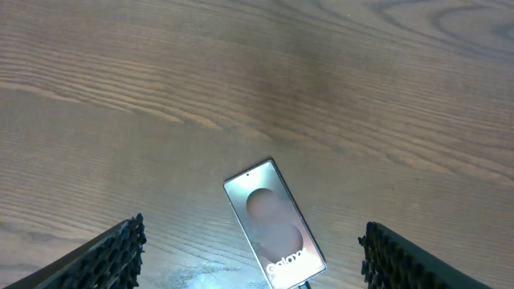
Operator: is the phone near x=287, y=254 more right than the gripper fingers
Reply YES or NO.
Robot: YES
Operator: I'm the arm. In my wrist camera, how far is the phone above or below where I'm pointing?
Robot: down by 21.4 centimetres
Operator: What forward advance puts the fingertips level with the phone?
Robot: 17.9 centimetres
